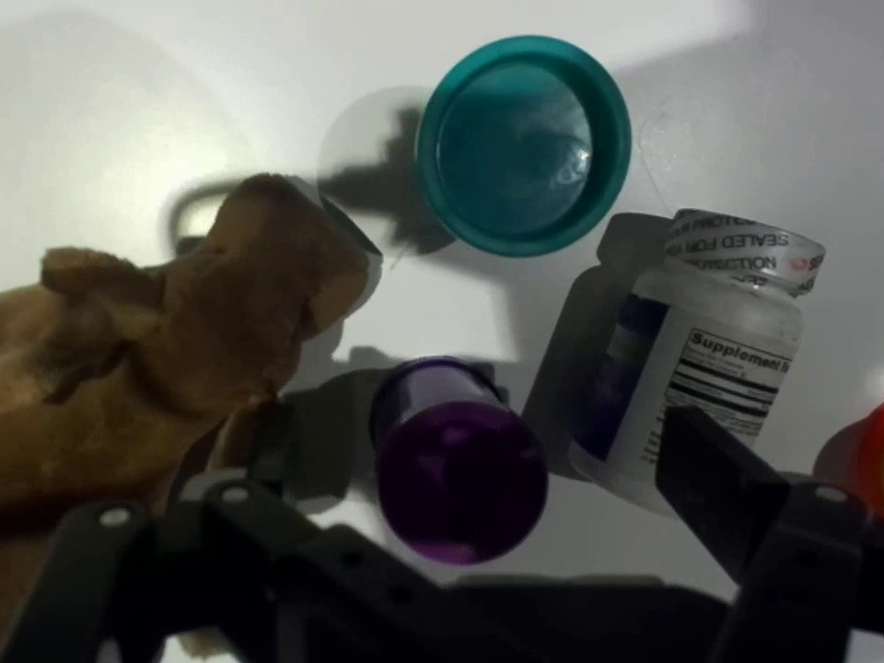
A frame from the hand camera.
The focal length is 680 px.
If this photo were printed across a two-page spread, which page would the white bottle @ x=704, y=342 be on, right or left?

Right.

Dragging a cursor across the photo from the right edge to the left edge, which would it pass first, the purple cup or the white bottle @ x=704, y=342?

The white bottle.

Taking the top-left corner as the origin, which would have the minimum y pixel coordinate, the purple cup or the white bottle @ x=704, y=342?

The white bottle.

